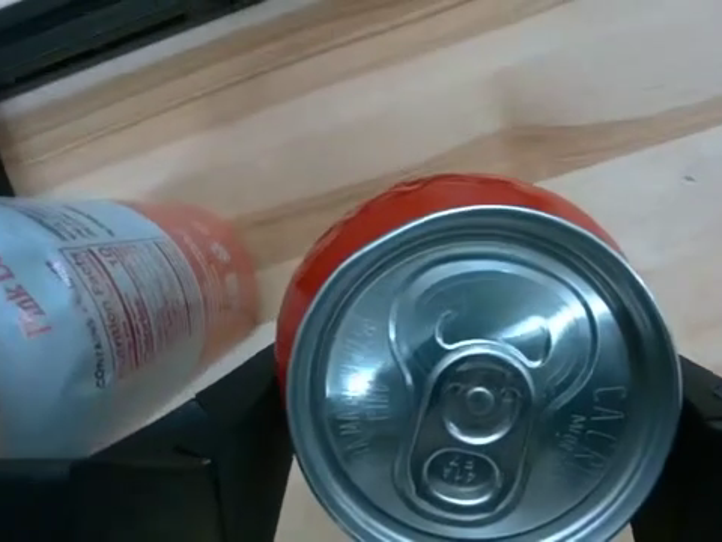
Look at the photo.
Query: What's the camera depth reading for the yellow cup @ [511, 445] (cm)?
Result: Can't see any yellow cup.
Query: Range to the paler can @ [62, 318] (cm)?
Result: Around 9.0cm.
Query: Camera-to-surface at [542, 204] range (cm)?
Result: Around 7.2cm.
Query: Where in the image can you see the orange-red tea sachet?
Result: No orange-red tea sachet in this image.
